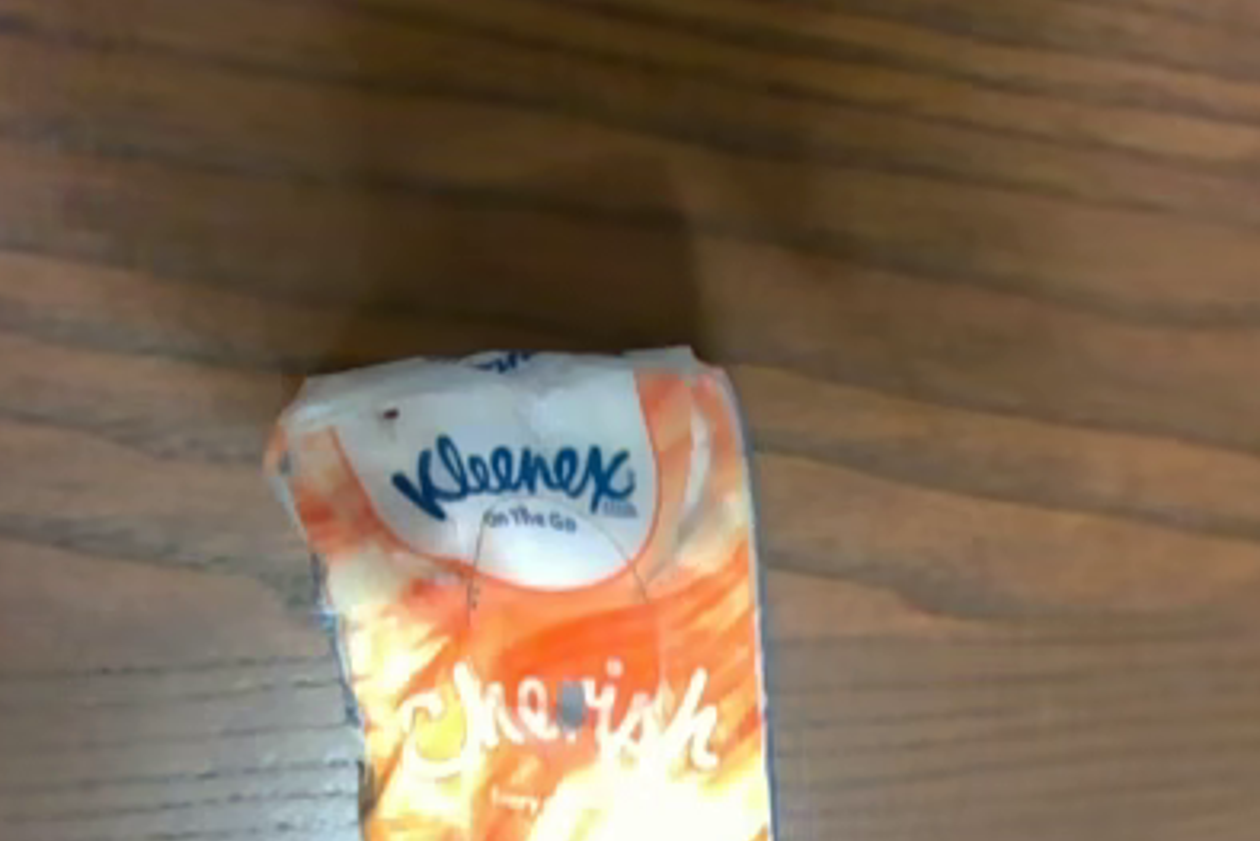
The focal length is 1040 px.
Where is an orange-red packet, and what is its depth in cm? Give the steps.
Pixel: (516, 490)
Endpoints: (346, 671), (756, 602)
Apparent size = √((756 − 346)² + (671 − 602)²) = 416 px
Real size ≈ 4.9 cm
Distance = focal length × real size ÷ apparent size = 1040 × 4.9 ÷ 416 = 12.2 cm
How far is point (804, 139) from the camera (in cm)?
14.7
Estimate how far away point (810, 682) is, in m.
0.17
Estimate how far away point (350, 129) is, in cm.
13.0
